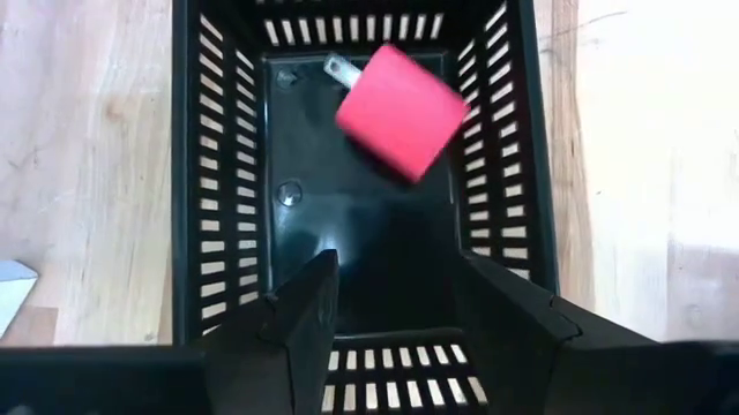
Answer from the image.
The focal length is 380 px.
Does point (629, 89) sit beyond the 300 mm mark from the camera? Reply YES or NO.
NO
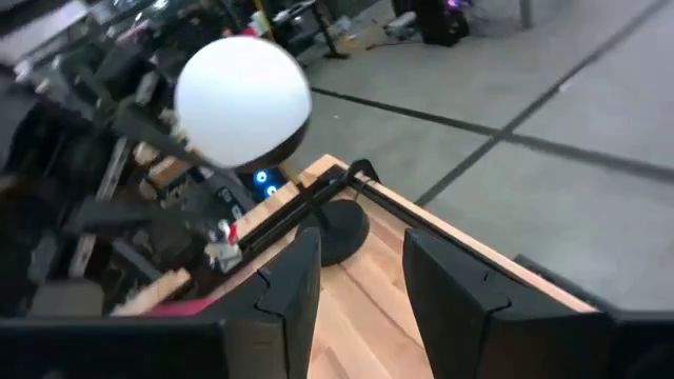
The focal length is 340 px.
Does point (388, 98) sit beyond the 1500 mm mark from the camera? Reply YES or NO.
YES
